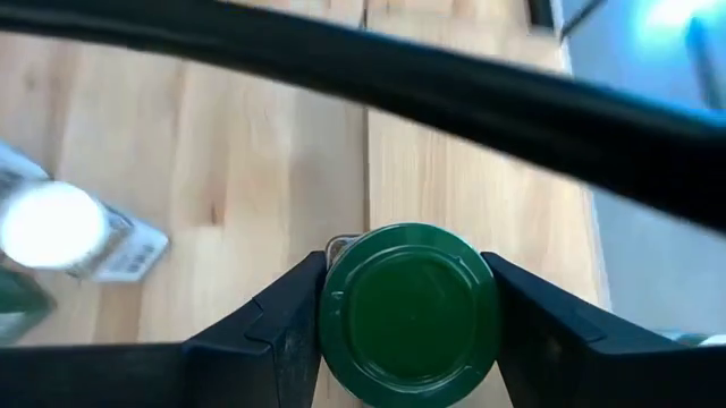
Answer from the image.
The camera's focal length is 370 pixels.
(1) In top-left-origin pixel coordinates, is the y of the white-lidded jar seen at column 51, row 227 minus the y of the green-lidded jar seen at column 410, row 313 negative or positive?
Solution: negative
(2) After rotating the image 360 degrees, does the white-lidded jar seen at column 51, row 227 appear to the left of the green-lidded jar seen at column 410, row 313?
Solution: yes
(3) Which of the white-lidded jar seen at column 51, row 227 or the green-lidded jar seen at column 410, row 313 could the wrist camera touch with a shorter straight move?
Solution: the green-lidded jar
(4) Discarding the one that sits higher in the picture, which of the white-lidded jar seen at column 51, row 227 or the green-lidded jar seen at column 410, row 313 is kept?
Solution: the green-lidded jar
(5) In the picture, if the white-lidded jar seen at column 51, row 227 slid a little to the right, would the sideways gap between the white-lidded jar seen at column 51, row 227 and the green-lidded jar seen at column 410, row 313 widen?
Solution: no
